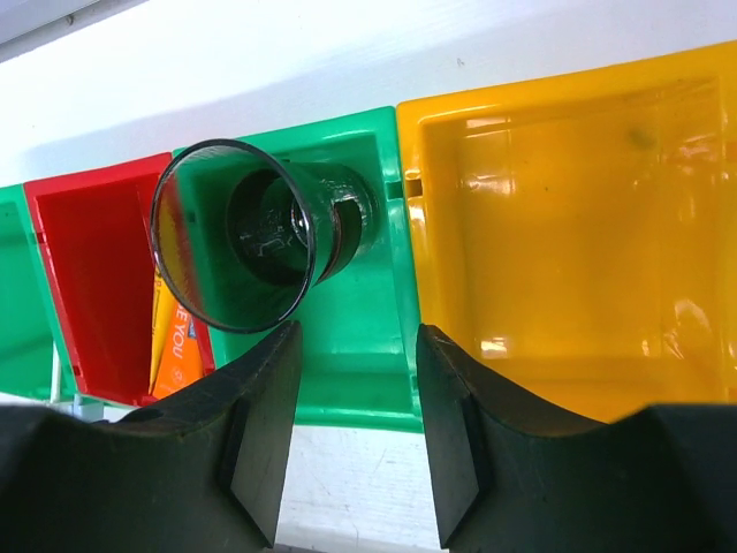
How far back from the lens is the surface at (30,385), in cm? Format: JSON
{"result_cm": 38.2}

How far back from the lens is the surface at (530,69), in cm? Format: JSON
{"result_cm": 24.0}

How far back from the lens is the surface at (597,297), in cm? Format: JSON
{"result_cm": 24.7}

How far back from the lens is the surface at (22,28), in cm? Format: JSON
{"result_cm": 36.7}

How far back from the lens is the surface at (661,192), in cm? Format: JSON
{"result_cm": 22.5}

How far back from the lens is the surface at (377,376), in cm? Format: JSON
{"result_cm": 29.7}

